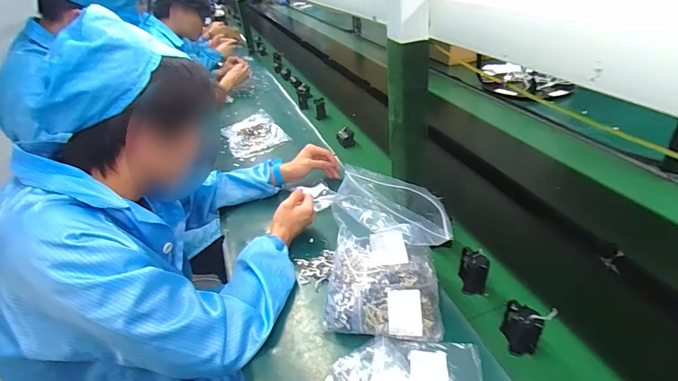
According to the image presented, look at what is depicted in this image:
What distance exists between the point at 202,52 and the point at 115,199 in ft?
5.434

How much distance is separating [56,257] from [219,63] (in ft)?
5.857

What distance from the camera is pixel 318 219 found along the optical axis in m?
0.888

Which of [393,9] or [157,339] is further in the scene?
[157,339]

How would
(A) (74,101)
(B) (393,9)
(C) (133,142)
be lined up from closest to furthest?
(B) (393,9), (A) (74,101), (C) (133,142)

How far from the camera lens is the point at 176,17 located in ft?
4.903

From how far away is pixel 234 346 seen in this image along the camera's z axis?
1.891ft

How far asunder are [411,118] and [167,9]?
4.278 feet

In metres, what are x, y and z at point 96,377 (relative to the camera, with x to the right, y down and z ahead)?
(-0.386, 0.298, 0.615)

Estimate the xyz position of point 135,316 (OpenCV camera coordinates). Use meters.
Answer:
(-0.268, 0.167, 0.510)

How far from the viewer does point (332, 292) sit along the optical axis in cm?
62.3

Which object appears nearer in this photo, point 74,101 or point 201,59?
point 74,101

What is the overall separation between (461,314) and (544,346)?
12.2 centimetres

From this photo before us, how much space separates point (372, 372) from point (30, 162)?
1.820 ft

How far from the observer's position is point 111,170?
587 mm

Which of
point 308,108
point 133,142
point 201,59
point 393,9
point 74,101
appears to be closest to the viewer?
point 393,9

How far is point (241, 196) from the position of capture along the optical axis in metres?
0.941

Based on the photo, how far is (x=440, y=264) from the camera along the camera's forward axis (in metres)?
0.722

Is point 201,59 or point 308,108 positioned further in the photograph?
point 201,59

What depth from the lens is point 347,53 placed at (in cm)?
225.3

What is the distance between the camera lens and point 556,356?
54.9cm

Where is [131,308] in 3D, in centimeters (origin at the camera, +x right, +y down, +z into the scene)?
(-27.2, 15.6, 50.8)

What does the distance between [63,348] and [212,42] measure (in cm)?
178.7
